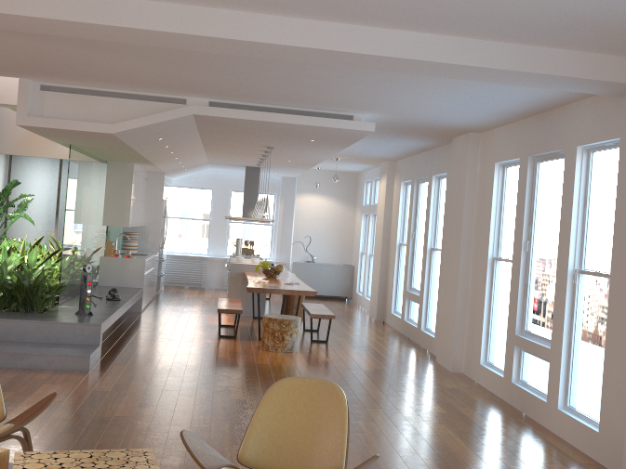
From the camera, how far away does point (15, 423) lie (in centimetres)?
448

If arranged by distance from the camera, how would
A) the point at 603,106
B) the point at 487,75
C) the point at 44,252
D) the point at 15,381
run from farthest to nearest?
1. the point at 44,252
2. the point at 15,381
3. the point at 603,106
4. the point at 487,75

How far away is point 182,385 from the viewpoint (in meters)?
7.56

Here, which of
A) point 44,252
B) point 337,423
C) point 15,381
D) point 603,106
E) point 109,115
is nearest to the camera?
point 337,423

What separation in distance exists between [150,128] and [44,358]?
7.97ft

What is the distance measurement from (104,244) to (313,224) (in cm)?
554

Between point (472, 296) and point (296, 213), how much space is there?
353 inches

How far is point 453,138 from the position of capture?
981cm

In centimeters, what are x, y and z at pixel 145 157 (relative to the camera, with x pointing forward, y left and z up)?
(1122, 224, 104)

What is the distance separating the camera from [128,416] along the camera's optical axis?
6318 mm

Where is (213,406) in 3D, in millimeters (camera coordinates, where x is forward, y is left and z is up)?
(6823, 807, -1403)

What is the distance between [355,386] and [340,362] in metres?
1.37

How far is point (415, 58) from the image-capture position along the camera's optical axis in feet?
16.8

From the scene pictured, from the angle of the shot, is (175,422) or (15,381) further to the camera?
(15,381)

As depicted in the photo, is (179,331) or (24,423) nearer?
(24,423)

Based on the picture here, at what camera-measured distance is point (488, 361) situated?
855 centimetres

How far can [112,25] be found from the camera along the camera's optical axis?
4.94 m

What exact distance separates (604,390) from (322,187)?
1225cm

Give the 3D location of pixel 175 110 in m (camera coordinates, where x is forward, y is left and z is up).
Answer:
(8.09, 1.33, 1.20)

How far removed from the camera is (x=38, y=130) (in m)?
8.35

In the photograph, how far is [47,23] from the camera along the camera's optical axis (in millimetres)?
5046

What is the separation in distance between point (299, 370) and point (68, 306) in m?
3.03

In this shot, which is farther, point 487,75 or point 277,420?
point 487,75
